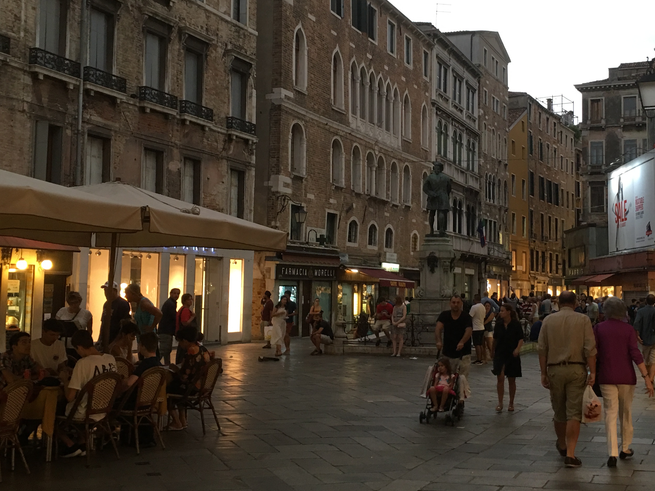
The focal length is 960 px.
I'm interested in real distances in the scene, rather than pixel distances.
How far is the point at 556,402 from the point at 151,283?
63.1 ft

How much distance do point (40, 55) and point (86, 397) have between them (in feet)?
47.6

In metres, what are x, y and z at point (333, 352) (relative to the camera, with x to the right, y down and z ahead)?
(0.16, 2.72, 24.51)

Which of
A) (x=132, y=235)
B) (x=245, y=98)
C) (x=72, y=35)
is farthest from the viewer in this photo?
(x=245, y=98)

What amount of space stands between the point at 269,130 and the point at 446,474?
80.8 ft

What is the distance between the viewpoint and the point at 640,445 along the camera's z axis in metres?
10.1

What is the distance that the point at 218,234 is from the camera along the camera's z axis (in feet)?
38.3

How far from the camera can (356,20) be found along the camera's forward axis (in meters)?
37.9

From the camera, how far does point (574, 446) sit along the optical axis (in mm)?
8859

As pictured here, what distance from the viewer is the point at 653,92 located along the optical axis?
19600 millimetres

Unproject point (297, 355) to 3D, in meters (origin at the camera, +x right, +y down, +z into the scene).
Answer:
(-0.71, 2.70, 23.74)

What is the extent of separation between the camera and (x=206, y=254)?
95.1 ft

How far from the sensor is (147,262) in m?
26.9

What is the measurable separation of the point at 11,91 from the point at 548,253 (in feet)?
180

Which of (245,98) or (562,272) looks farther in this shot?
(562,272)

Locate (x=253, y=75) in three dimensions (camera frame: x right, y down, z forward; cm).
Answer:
(-238, -553, 3115)

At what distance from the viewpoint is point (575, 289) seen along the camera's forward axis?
6226 centimetres

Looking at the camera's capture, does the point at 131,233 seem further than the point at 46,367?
Yes

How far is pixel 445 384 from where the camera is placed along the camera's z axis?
11910 mm

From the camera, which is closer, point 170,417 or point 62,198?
point 62,198

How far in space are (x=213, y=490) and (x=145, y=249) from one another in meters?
12.4

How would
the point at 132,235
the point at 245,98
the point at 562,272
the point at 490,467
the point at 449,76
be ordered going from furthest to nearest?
1. the point at 562,272
2. the point at 449,76
3. the point at 245,98
4. the point at 132,235
5. the point at 490,467

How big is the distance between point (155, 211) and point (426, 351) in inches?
539
